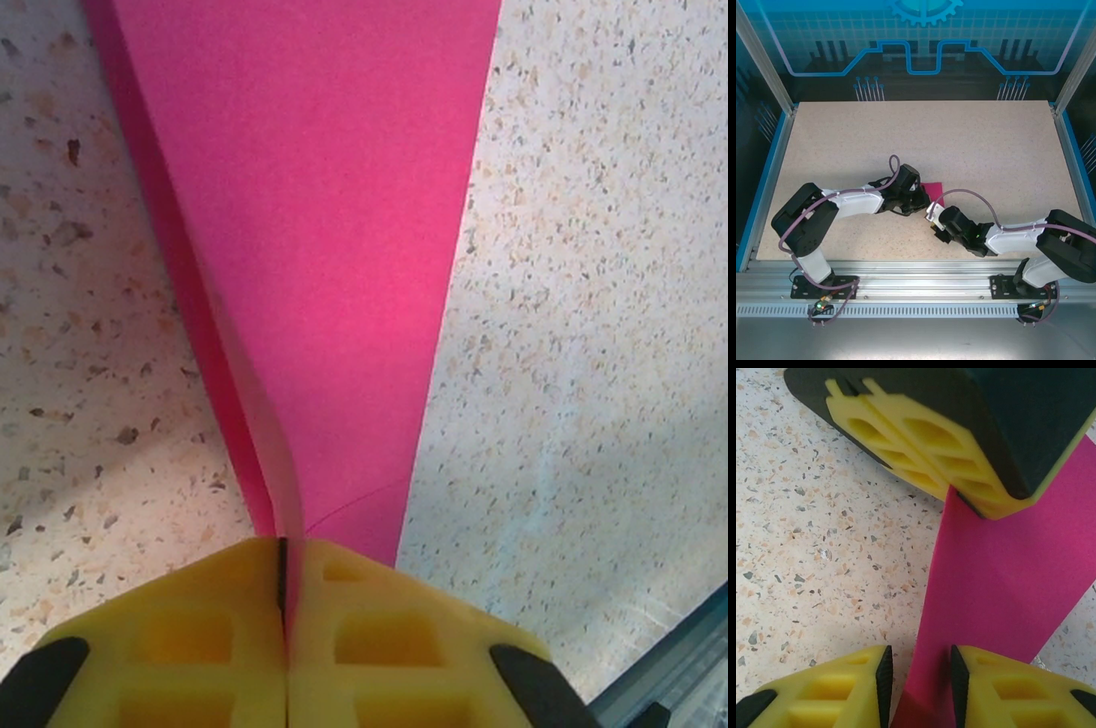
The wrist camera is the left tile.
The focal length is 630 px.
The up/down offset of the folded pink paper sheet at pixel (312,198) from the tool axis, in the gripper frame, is 4.2 cm up.
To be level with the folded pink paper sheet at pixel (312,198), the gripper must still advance 5.4 cm.
